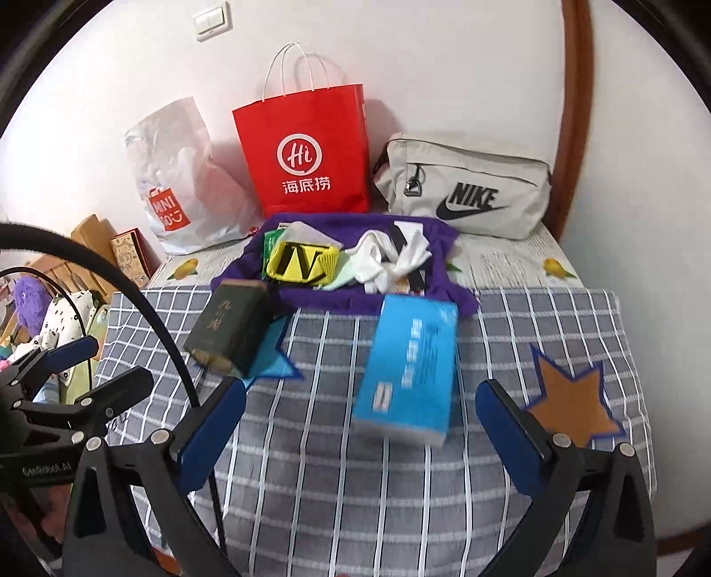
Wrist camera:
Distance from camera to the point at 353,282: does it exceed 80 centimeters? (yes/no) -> No.
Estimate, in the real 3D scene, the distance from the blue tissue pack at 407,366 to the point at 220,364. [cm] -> Approx. 21.9 centimeters.
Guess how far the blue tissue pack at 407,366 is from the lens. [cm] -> Approx. 25.0 centimeters.
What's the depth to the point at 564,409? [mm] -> Approx. 243 millimeters.
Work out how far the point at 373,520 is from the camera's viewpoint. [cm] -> Approx. 20.1 centimeters.
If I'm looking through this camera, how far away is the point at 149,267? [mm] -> Approx. 786 millimeters.
